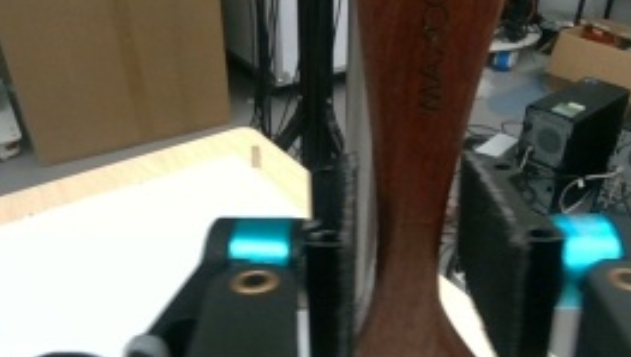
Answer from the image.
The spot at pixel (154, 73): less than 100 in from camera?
Yes.

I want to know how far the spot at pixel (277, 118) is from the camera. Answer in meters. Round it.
2.13 m.

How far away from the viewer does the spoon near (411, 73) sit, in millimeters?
77 mm.

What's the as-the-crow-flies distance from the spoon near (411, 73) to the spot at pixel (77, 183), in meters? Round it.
0.70 m.

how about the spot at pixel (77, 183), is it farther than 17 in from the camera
Yes.

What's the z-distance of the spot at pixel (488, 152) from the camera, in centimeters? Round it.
174 cm.

